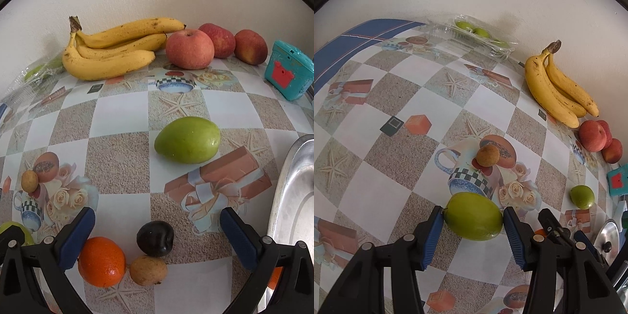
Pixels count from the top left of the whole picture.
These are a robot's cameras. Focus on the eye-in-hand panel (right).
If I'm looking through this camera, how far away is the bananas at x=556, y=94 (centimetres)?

The camera is 25.0 centimetres from the bananas at x=556, y=94.

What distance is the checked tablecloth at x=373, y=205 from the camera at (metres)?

0.117 metres, roughly.

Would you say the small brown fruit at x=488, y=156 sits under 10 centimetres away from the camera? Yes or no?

No.

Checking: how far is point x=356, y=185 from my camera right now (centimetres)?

11.7 centimetres from the camera.

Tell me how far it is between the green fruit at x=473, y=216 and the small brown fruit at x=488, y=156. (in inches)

The distance is about 2.8 inches.

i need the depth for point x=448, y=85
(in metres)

That's 0.195 metres.

